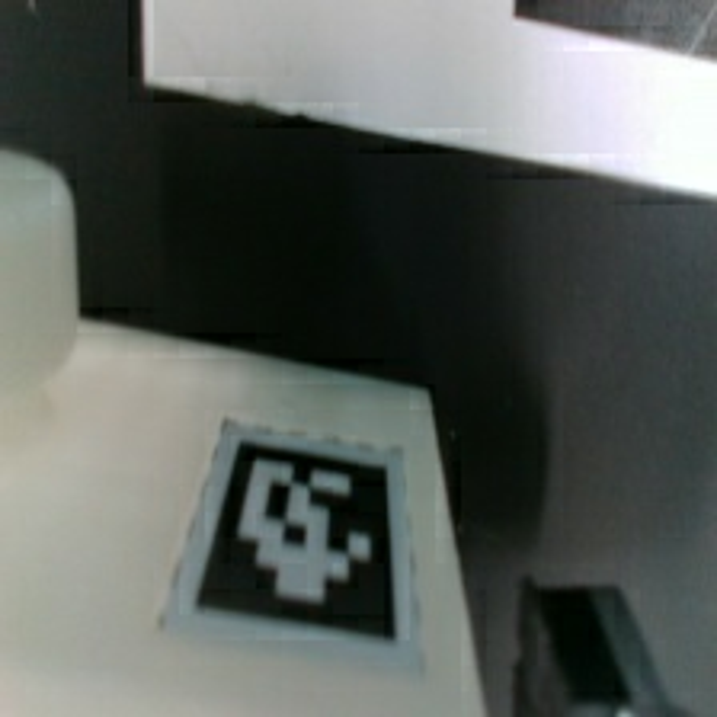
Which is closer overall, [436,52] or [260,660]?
[260,660]

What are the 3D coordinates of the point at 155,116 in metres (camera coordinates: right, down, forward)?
(-0.031, -0.020, 0.076)

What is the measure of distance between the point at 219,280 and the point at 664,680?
93 mm

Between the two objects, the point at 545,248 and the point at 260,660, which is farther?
the point at 545,248

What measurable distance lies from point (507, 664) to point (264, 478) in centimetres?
5.8

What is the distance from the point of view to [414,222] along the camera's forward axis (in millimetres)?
80

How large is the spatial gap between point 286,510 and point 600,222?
0.06m

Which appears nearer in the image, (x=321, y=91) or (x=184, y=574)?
(x=184, y=574)

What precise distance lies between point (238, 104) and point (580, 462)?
6.6 centimetres

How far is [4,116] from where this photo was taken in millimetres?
76

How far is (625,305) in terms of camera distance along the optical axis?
83 millimetres

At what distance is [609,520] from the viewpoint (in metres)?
0.09

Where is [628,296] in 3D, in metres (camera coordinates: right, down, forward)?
(0.043, -0.005, 0.083)

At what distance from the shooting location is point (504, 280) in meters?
0.08

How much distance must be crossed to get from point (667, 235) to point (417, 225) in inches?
1.56

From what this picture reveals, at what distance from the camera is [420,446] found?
7.4 centimetres

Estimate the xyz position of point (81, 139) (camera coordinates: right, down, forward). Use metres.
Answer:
(-0.043, -0.018, 0.077)

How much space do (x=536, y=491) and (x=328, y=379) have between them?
3.9 centimetres

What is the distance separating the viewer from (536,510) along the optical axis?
0.297 ft

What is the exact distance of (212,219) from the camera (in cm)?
8.0

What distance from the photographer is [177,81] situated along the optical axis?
0.07m
